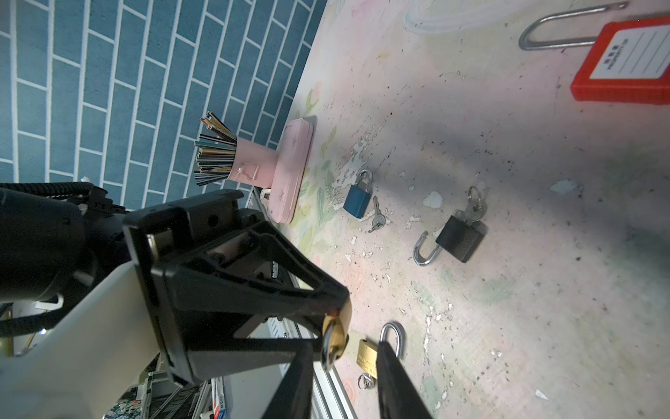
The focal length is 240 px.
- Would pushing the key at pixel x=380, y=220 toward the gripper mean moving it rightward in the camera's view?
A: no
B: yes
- A: no
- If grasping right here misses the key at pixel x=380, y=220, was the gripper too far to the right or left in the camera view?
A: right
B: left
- B: left
